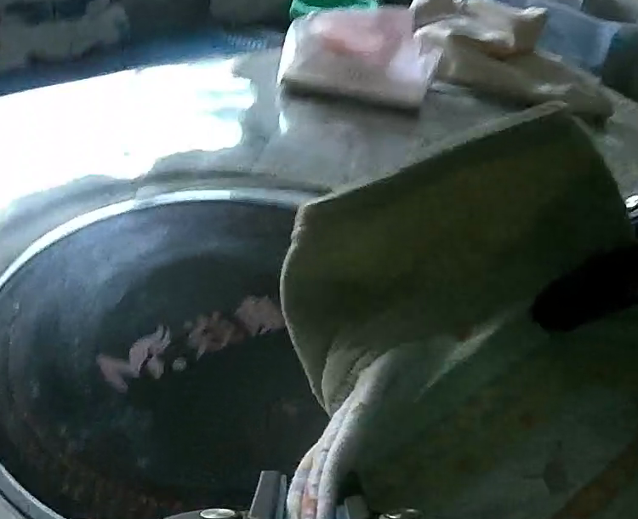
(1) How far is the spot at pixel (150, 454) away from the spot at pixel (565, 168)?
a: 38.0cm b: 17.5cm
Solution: b
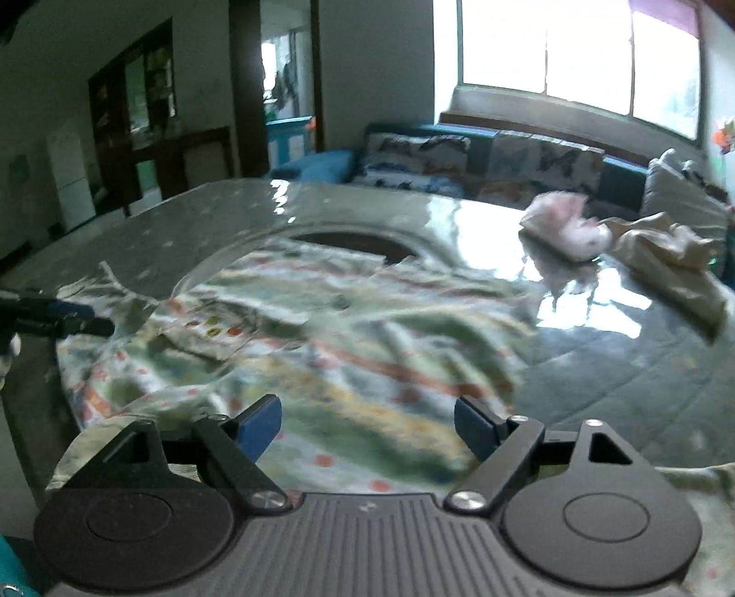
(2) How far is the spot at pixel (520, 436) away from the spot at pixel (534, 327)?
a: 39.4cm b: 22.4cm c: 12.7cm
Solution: b
